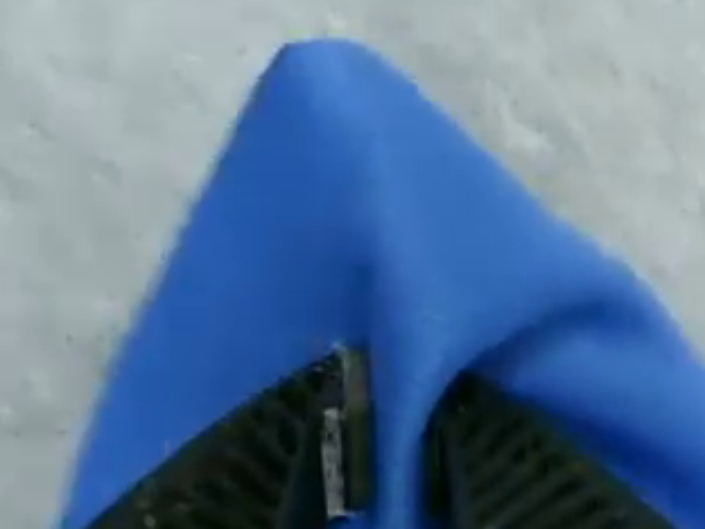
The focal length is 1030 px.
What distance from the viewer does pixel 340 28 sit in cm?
28.8

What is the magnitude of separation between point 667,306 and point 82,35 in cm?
18.9

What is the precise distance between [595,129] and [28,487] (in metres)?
0.19

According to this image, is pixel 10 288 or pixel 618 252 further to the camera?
pixel 618 252

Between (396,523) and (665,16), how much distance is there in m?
0.27

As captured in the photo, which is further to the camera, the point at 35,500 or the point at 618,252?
the point at 618,252

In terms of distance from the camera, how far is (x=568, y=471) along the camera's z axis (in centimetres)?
10.3

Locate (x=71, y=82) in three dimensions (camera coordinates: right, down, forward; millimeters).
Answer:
(-68, -44, 253)

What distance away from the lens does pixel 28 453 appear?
234 mm

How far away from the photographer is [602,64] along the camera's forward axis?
1.070 ft

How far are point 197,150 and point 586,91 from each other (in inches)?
5.12

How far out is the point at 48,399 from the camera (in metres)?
0.24

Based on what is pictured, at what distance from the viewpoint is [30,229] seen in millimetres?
243

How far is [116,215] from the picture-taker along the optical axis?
252mm

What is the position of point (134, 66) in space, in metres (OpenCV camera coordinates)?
(-0.054, -0.050, 0.260)

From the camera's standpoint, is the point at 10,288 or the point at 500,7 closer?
the point at 10,288

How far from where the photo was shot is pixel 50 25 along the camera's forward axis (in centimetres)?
25.3
